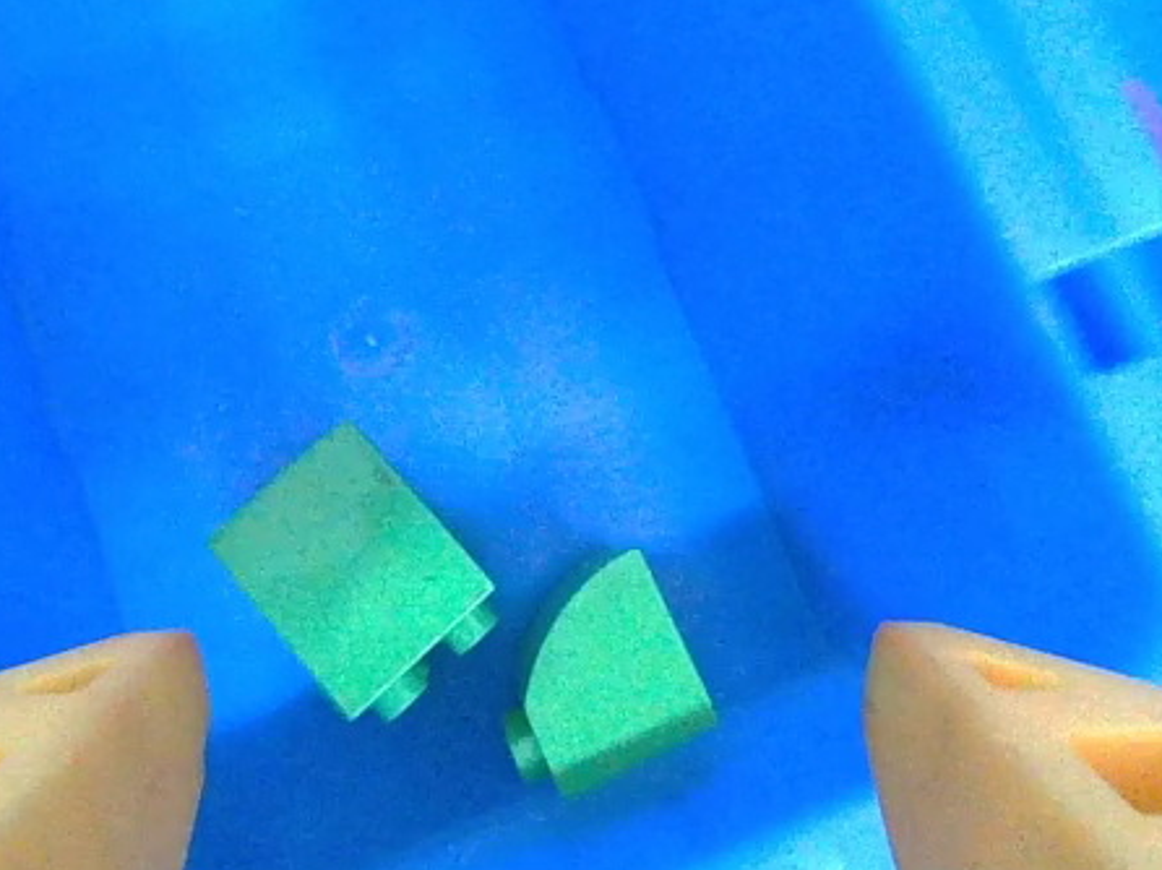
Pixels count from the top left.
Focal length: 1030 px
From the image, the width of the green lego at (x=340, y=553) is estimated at 3.8 cm.
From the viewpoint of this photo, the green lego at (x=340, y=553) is 16.9 cm away.
